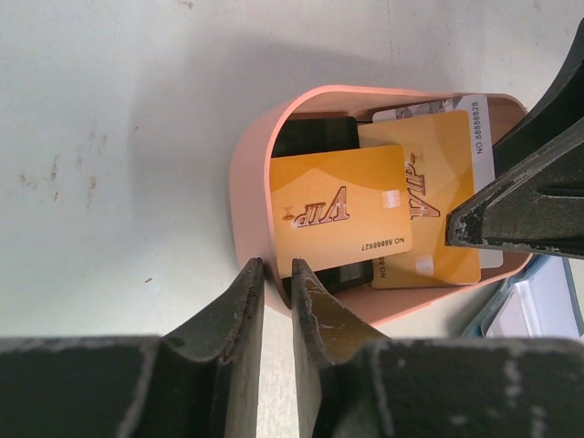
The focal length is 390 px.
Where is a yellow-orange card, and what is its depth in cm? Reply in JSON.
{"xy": [339, 191], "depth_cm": 18.5}
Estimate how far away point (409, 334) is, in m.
0.242
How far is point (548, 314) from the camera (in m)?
0.302
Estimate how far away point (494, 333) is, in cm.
26.2
